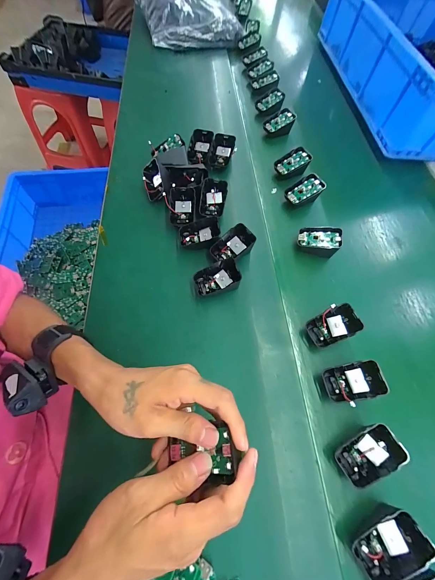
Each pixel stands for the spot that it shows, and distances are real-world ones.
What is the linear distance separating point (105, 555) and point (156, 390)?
108 mm

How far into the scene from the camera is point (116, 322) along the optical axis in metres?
0.37

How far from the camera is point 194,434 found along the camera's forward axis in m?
0.21

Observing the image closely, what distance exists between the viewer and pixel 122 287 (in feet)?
1.28

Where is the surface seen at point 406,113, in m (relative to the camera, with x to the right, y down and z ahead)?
(0.390, -0.364, 0.516)

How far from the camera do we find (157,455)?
23.2cm

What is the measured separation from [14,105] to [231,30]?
1.68 metres

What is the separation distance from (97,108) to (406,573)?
194.9 cm

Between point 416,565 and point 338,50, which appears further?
point 338,50

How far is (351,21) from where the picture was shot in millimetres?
678

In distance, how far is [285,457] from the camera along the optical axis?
29.3 cm

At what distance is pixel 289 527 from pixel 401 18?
4.635 feet

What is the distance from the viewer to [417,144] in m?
0.54

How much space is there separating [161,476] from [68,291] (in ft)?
2.28

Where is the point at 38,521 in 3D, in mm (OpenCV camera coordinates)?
(-217, 280, 297)

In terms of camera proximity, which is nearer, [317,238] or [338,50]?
[317,238]

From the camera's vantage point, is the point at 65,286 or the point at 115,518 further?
the point at 65,286

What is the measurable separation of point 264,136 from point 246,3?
31.93 inches

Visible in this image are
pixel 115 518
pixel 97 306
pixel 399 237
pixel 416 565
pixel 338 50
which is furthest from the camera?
pixel 338 50

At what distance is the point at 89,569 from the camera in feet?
0.55

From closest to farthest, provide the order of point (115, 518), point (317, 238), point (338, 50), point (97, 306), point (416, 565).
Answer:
point (115, 518) → point (416, 565) → point (97, 306) → point (317, 238) → point (338, 50)

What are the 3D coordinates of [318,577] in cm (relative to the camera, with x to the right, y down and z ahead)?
(10.1, 28.7, 24.9)

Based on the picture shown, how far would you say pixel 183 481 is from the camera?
0.19 m
